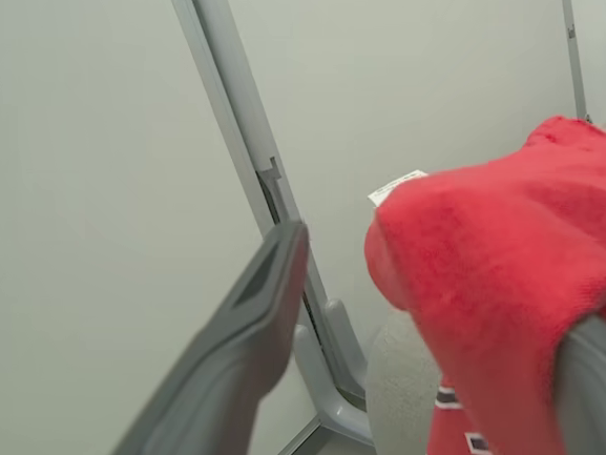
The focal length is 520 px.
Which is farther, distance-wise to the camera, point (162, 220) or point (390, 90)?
point (390, 90)

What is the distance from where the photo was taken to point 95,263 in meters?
0.652

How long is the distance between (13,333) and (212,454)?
616 mm

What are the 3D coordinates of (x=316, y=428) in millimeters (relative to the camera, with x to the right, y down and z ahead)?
(27, 336, 889)

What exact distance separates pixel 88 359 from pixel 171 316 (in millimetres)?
102

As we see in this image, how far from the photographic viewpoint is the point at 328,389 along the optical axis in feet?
2.891

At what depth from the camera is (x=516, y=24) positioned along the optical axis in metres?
1.090

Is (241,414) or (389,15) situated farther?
(389,15)

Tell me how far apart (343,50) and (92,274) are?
482mm

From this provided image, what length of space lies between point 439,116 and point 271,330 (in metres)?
0.954

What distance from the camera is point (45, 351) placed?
24.90 inches

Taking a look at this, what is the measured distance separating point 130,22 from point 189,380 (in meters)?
0.646

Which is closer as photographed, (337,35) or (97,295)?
(97,295)

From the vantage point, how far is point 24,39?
58.4 centimetres

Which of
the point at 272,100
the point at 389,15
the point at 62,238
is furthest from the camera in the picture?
the point at 389,15

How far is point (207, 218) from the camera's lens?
0.726 metres

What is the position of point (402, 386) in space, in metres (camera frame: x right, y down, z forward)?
(0.105, 0.167, 0.536)

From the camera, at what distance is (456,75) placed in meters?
0.989

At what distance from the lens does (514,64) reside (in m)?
1.103

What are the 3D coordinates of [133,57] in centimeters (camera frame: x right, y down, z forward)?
(-19.5, -20.2, 64.8)

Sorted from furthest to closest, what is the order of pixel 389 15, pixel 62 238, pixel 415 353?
pixel 389 15, pixel 62 238, pixel 415 353

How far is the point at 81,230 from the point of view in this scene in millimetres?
639

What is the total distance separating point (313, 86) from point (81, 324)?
0.443 metres
